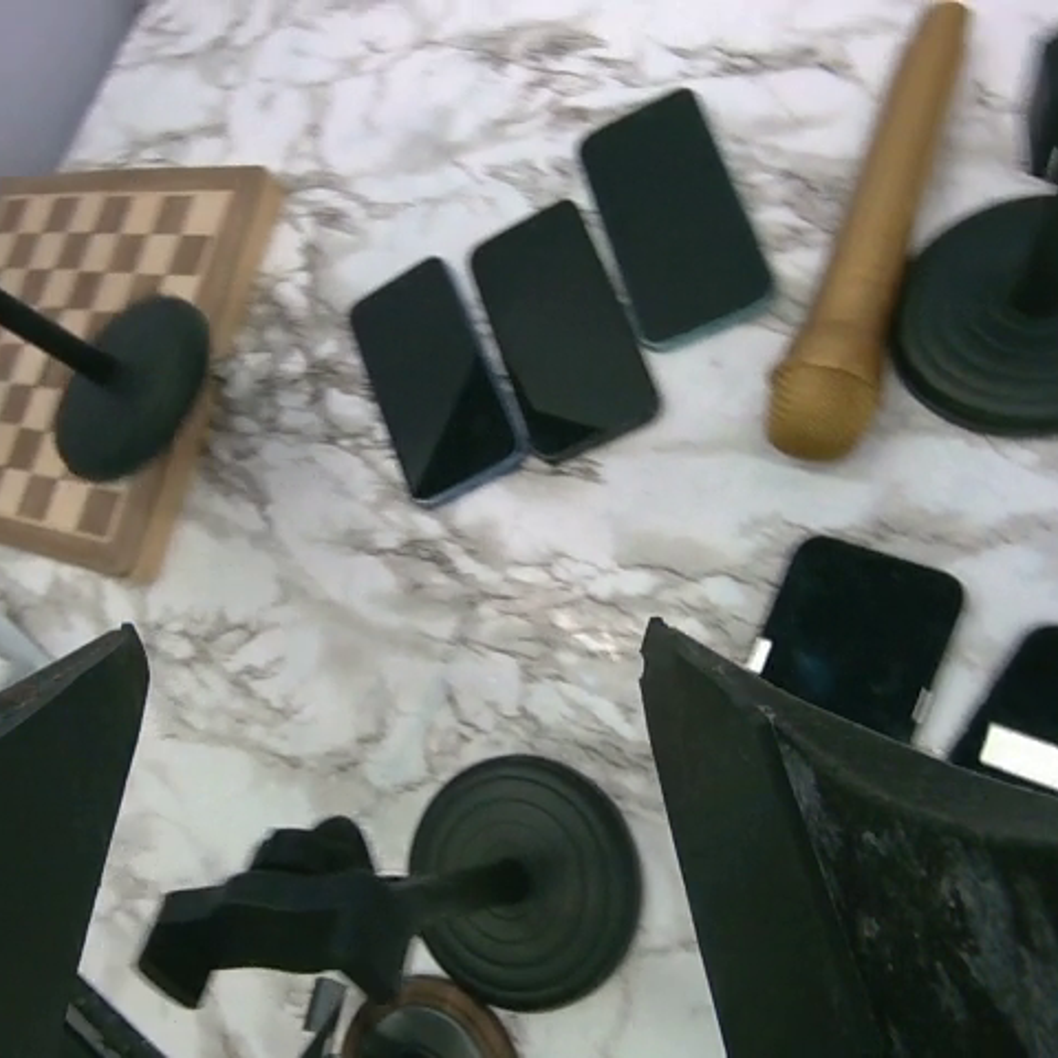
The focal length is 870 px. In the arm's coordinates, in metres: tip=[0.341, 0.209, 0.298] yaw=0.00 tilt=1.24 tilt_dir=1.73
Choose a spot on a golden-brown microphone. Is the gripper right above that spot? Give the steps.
Golden-brown microphone: at (825, 386)
Going straight down, the gripper lands at: (674, 761)
Gap right in the image: about 0.087 m
Gap up in the image: about 0.146 m
Image right, in the arm's axes = (cos(yaw), sin(yaw)) = (cos(0.00), sin(0.00)) = (1.000, 0.000)
Image up, in the arm's axes = (-sin(yaw), cos(yaw)) = (0.000, 1.000)
Move = gap right * image right + gap up * image up = 0.087 * (1.000, 0.000) + 0.146 * (0.000, 1.000) = (0.087, 0.146) m
Goal = tip + move = (0.341, 0.209) + (0.087, 0.146) = (0.428, 0.355) m
Length of the move = sqrt(0.087^2 + 0.146^2) = 0.170 m
Lined up (within 0.02 m)? 0.170 >= 0.02, so no
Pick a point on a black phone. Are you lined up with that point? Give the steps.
Black phone: at (452, 424)
Going straight down, the gripper lands at: (674, 761)
Gap right in the image: about -0.099 m
Gap up in the image: about 0.185 m
Image right, in the arm's axes = (cos(yaw), sin(yaw)) = (cos(0.00), sin(0.00)) = (1.000, 0.000)
Image up, in the arm's axes = (-sin(yaw), cos(yaw)) = (0.000, 1.000)
Move = gap right * image right + gap up * image up = -0.099 * (1.000, 0.000) + 0.185 * (0.000, 1.000) = (-0.099, 0.185) m
Goal = tip + move = (0.341, 0.209) + (-0.099, 0.185) = (0.242, 0.394) m
Length of the move = sqrt((-0.099)^2 + 0.185^2) = 0.210 m
Lined up (within 0.02 m)? 0.210 >= 0.02, so no
